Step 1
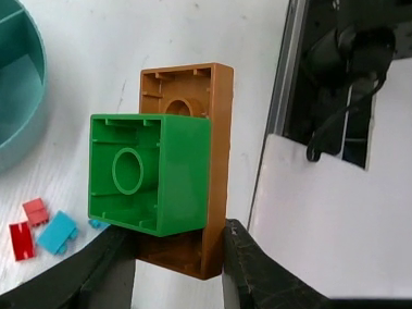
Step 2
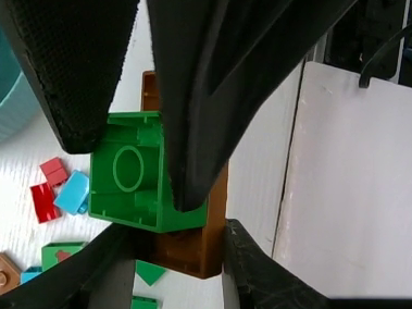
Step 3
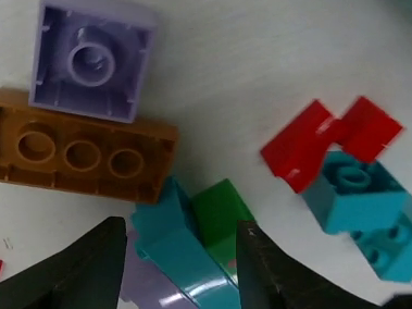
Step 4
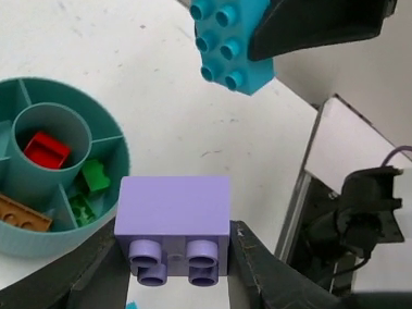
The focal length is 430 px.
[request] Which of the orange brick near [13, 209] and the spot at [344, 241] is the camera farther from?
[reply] The spot at [344, 241].
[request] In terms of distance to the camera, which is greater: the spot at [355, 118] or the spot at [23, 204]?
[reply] The spot at [355, 118].
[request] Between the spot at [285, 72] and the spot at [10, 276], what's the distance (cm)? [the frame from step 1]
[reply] 34.9 cm.
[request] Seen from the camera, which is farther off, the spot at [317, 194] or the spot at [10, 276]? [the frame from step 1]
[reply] The spot at [317, 194].
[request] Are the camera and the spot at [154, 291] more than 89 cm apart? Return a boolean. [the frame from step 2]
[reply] False
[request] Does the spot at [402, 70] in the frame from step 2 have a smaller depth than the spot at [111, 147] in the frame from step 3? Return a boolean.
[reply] False
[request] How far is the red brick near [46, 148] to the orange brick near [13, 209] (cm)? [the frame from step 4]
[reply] 6.2 cm.
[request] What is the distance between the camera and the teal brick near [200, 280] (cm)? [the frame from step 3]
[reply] 17.1 cm.
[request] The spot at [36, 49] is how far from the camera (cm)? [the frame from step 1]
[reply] 33.5 cm.
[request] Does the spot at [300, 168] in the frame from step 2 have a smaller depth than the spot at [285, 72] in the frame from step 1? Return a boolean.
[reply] True
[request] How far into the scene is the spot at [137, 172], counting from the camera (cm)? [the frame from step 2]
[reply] 12.5 cm.
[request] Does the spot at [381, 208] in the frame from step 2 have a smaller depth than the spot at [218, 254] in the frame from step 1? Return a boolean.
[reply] False
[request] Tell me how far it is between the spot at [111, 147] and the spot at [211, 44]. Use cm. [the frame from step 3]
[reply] 5.1 cm.
